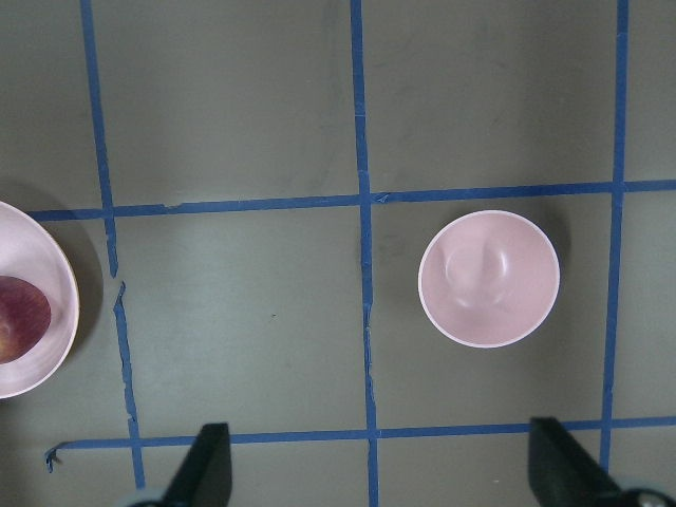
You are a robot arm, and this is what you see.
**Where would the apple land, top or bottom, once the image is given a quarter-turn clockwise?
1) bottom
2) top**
2

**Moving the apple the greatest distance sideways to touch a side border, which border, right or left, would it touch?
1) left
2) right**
2

